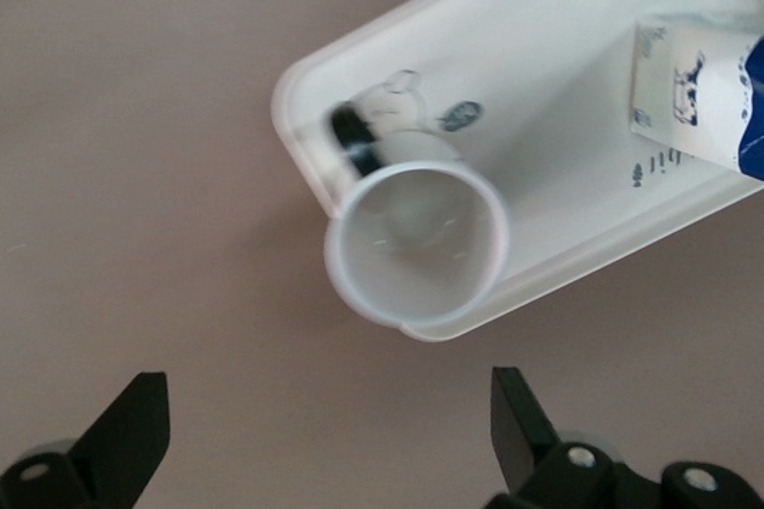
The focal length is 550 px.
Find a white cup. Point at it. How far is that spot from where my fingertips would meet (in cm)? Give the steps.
Where the fingertips would meet: pixel (333, 383), depth: about 16.4 cm
White cup: pixel (416, 241), depth: about 37.5 cm
Forward = object depth - fingertip depth = 37.5 - 16.4 = 21.1 cm
Right of the fingertips: about 4.4 cm
Down from the fingertips: about -1.8 cm
Total distance = sqrt(forward^2 + right^2 + down^2) = sqrt(21.1^2 + 4.4^2 + (-1.8)^2) = 21.6 cm
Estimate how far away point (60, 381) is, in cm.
39.7
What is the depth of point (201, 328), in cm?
39.0
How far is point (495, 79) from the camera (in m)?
0.347
